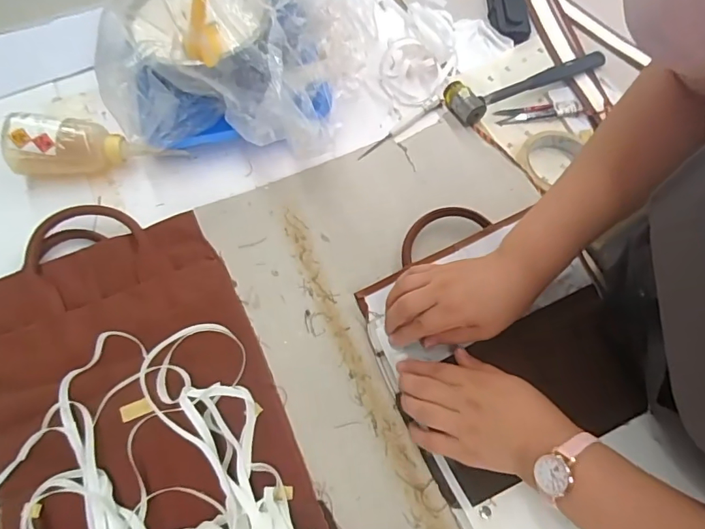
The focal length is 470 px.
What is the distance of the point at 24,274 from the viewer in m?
0.476

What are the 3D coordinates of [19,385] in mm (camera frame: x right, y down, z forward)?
(-312, 114, 440)

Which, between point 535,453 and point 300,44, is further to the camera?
point 300,44

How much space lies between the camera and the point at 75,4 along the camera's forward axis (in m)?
0.708

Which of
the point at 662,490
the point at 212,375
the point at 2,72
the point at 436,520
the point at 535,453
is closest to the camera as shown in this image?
the point at 662,490

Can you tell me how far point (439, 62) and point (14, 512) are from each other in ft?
2.132

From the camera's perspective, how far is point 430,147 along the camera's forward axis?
1.874ft

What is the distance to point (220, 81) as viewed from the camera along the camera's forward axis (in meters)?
0.461

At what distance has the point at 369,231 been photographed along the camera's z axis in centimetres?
52.3

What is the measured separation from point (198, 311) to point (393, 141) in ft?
0.984

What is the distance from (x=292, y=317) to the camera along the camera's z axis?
1.577 ft

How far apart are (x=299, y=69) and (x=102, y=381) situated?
0.381 m

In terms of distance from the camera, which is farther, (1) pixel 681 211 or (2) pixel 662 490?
(2) pixel 662 490

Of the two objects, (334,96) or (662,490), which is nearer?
(662,490)

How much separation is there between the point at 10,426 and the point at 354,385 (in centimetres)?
31.6

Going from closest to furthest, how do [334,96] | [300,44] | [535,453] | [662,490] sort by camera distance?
1. [662,490]
2. [535,453]
3. [300,44]
4. [334,96]

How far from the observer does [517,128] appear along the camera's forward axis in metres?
0.607

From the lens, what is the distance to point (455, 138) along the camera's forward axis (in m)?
0.577

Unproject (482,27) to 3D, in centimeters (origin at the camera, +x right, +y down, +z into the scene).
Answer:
(18.2, -33.0, 67.0)

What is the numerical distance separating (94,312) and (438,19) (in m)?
0.539

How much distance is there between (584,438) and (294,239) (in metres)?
0.332

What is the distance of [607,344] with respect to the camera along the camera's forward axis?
1.481 feet

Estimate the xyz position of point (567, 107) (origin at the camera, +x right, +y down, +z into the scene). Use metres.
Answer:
(0.276, -0.201, 0.614)
